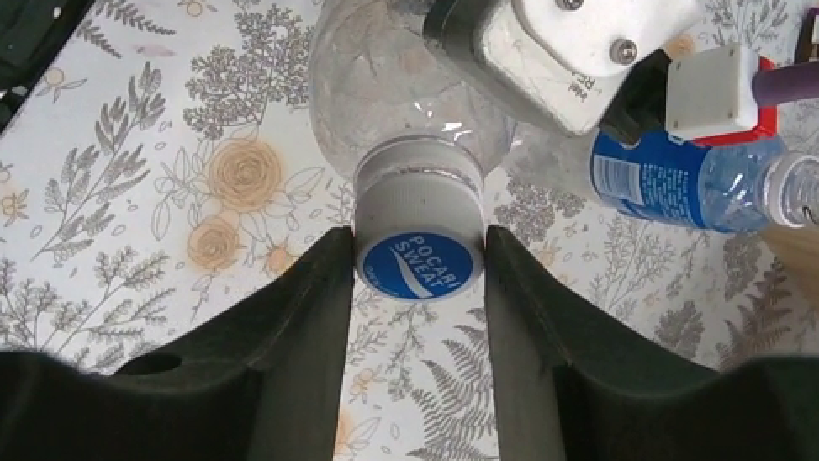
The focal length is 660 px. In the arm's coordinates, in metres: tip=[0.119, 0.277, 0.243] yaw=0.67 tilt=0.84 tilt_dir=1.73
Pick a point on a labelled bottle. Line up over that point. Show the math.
Labelled bottle: pixel (744, 187)
Going straight down, the gripper lands at: (418, 242)
Gap right in the image ≈ 0.182 m
Gap up in the image ≈ -0.015 m, after correcting for the viewing angle (in raw pixels, the point is above the landing spot)
Image right, in the arm's axes = (cos(yaw), sin(yaw)) = (cos(0.67), sin(0.67)) = (0.784, 0.621)
Image up, in the arm's axes = (-sin(yaw), cos(yaw)) = (-0.621, 0.784)
Move = gap right · image right + gap up · image up = 0.182 · (0.784, 0.621) + (-0.015) · (-0.621, 0.784) = (0.152, 0.101) m
New position = tip + move = (0.119, 0.277) + (0.152, 0.101) = (0.271, 0.378) m
Distance to move = √(0.152² + 0.101²) = 0.182 m
Lined up before moving (within 0.02 m)? 0.182 ≥ 0.02, so no
